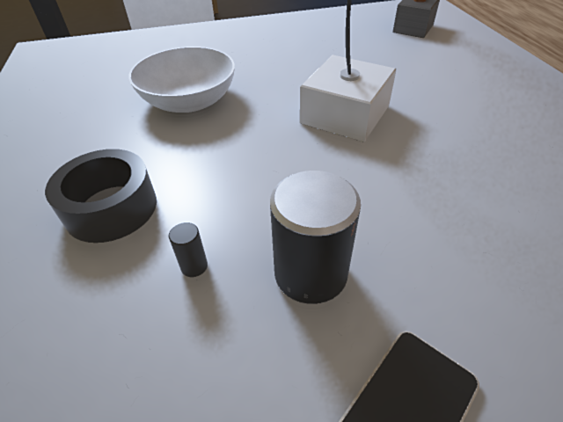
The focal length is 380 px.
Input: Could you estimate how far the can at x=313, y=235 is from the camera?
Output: Depth: 0.286 m.
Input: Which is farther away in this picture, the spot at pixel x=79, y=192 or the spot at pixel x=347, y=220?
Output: Farther: the spot at pixel x=79, y=192
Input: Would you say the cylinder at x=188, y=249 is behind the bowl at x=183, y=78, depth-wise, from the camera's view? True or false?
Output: false
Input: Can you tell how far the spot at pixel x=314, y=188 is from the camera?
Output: 0.315 m from the camera.
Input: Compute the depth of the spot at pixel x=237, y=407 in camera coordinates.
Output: Roughly 0.303 m.
